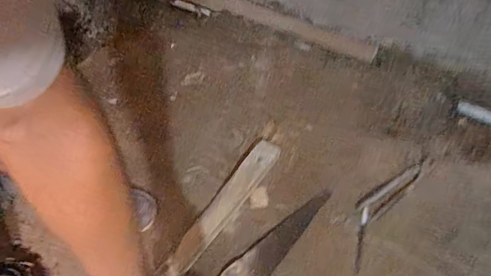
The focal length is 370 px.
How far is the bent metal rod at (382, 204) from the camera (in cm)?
86.3
